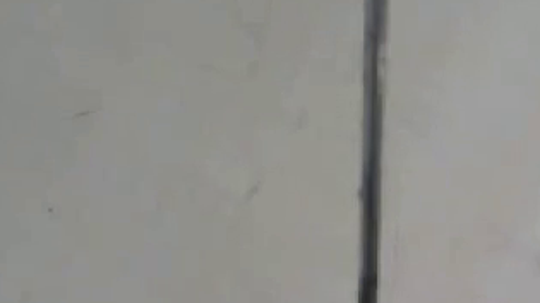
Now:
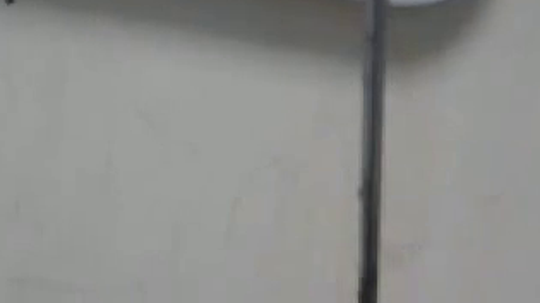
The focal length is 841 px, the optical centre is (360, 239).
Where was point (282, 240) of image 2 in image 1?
out of view
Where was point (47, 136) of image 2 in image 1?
out of view
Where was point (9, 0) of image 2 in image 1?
out of view
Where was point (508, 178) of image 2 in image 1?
out of view
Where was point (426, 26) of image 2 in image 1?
out of view
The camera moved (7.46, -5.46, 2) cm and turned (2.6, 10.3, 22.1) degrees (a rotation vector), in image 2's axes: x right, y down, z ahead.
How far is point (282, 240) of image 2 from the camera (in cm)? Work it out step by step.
In image 1: out of view, so can't triangulate
Depth: about 20.9 cm
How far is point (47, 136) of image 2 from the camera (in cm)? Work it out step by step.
In image 1: out of view, so can't triangulate
Depth: about 19.7 cm
